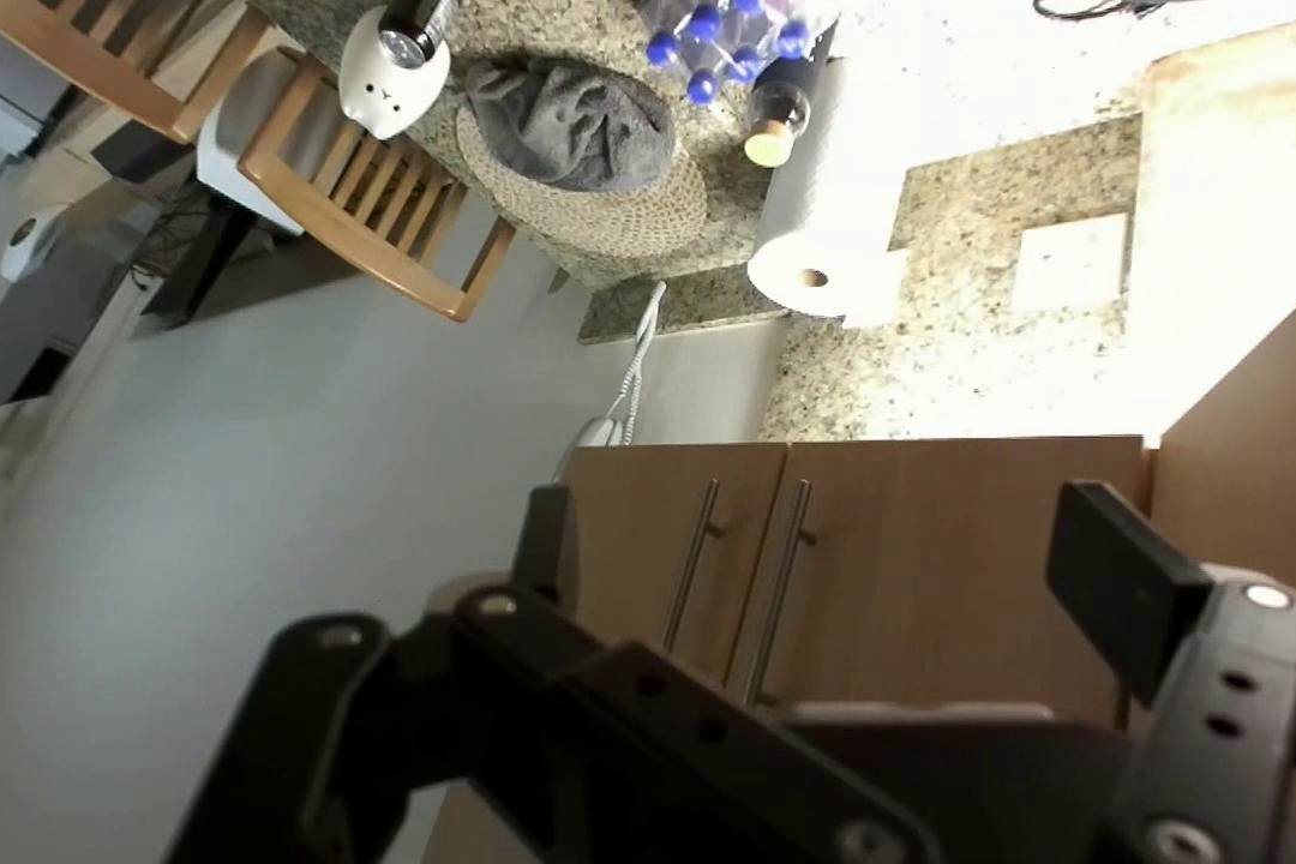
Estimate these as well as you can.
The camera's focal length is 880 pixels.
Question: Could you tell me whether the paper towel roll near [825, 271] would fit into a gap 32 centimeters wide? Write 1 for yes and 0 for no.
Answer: 1

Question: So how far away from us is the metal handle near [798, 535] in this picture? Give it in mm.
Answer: 696 millimeters

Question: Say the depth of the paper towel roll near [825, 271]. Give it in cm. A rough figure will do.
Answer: 108 centimeters

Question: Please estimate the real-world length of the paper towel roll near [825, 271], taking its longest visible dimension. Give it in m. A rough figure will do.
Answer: 0.33 meters

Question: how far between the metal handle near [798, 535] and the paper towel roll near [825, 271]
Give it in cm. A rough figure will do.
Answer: 49 centimeters

